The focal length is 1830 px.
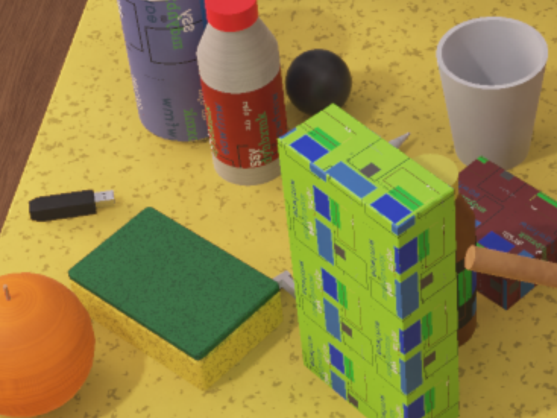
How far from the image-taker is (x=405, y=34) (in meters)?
1.23

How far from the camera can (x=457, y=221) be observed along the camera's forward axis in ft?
3.18

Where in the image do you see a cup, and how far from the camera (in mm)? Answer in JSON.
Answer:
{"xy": [492, 110], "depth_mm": 1082}

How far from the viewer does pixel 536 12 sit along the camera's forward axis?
1.23m

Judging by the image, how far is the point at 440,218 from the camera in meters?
0.88

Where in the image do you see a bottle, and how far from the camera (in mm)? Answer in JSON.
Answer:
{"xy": [242, 87], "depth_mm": 1081}

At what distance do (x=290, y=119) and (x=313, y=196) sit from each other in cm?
27.3

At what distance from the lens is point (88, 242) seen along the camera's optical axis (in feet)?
3.66

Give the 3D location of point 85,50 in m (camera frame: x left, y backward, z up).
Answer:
(0.130, -1.244, 0.106)

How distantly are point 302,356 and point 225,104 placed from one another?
0.545 feet

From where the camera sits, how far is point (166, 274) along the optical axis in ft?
3.43

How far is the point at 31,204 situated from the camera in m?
1.13

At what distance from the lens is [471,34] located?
111.6cm

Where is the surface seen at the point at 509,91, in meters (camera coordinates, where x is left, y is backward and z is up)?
(-0.135, -1.071, 0.068)
